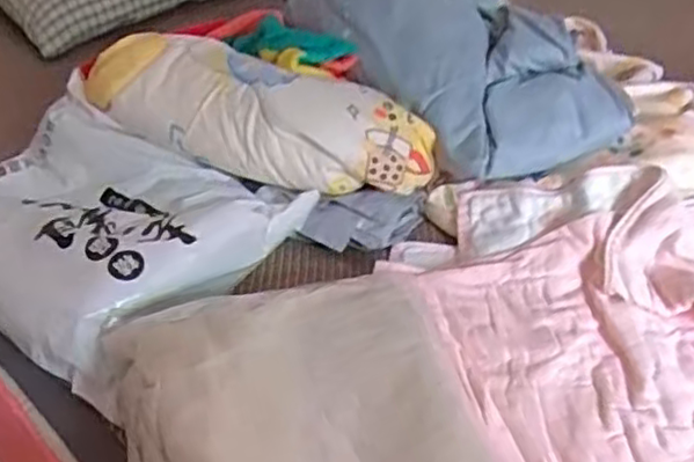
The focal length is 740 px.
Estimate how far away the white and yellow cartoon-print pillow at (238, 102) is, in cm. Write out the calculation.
Edge pixels: (88, 69), (436, 175)
Physical size ≈ 40.1 cm
Apparent size = √((436 − 88)² + (175 − 69)²) = 364 px
Distance = focal length × physical size ÷ apparent size = 740 × 40.1 ÷ 364 = 81.5 cm
